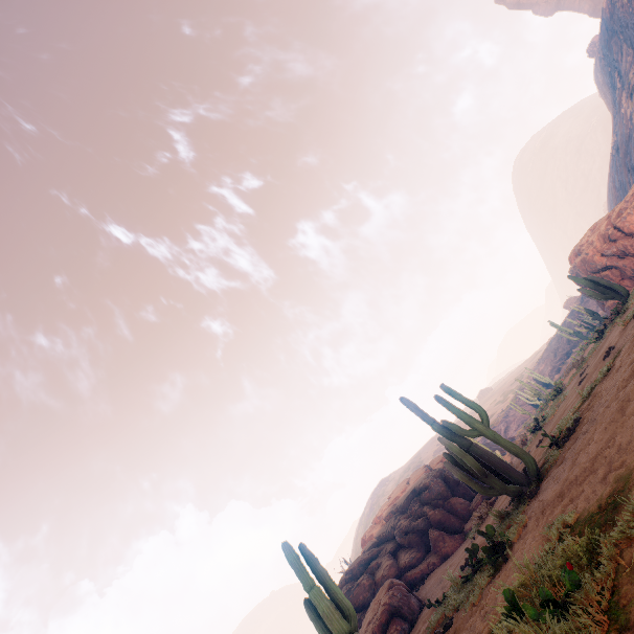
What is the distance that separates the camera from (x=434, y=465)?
74.8 feet

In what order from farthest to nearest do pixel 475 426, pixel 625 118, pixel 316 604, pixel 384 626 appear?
pixel 625 118 → pixel 384 626 → pixel 475 426 → pixel 316 604

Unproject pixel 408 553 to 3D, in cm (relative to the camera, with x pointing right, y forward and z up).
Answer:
(483, 1714, -1237)

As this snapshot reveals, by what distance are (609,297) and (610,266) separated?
386 inches

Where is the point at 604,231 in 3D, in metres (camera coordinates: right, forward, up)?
(21.43, 24.57, 6.30)

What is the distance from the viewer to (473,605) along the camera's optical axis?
5836mm

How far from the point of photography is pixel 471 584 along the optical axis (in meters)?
6.75

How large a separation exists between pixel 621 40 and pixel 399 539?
79.3 metres

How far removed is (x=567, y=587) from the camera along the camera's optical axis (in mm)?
2405

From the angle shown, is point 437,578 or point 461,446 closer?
point 461,446

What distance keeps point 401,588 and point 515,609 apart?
13.4 m

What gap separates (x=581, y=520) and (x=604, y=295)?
19.0 m

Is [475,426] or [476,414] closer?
[475,426]

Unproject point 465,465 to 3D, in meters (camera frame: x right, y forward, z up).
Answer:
(3.81, 8.42, -3.79)

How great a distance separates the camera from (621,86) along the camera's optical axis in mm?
53565

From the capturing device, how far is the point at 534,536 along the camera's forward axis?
5069 millimetres

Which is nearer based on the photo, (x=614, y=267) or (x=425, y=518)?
(x=425, y=518)

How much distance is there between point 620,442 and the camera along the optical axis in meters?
4.02

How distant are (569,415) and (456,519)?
1008 cm

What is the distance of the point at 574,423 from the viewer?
8060 millimetres

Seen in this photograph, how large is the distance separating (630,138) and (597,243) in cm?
3704

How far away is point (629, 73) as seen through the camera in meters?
50.3

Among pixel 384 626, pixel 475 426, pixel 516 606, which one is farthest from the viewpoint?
pixel 384 626
